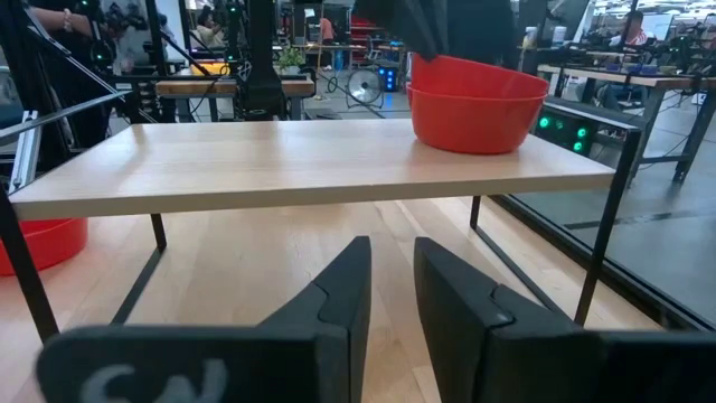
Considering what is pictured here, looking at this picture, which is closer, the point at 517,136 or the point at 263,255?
the point at 517,136

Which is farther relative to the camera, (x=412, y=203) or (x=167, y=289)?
(x=412, y=203)

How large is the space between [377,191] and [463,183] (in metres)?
0.064

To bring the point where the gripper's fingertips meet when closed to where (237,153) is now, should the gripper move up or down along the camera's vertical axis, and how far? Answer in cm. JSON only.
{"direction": "up", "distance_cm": 5.8}

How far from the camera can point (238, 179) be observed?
0.246 meters

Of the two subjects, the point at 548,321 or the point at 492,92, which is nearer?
the point at 548,321

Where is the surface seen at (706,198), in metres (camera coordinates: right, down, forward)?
(1.874, -0.022, 1.932)

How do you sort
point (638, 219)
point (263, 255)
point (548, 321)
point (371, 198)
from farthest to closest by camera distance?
1. point (638, 219)
2. point (263, 255)
3. point (371, 198)
4. point (548, 321)

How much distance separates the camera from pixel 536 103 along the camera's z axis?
0.976 feet

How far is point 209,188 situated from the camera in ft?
0.760

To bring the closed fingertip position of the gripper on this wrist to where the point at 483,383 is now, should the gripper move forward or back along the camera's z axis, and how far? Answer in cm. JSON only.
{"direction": "back", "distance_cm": 4.7}

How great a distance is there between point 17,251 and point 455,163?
0.968 feet

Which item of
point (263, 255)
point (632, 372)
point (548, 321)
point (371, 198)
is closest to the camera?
point (632, 372)

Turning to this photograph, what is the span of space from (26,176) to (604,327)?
2.404 feet

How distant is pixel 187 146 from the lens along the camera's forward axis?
0.981 feet

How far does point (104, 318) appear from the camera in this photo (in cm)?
31.6

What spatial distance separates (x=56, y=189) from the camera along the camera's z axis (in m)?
0.221

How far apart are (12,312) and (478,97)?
43.9 cm

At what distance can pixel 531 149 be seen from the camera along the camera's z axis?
0.328m

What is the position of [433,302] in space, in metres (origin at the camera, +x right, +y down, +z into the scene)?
(0.018, 0.024, 0.087)

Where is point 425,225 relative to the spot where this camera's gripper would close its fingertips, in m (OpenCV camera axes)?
(0.081, 0.012, 0.386)

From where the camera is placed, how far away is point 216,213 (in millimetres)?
500

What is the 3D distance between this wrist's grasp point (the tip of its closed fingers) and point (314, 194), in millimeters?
138

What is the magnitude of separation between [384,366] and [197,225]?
0.312 metres

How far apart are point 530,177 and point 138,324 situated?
1.131 feet

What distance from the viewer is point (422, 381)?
0.271 m

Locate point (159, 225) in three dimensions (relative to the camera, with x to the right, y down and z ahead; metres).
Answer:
(-0.241, 0.027, 0.436)
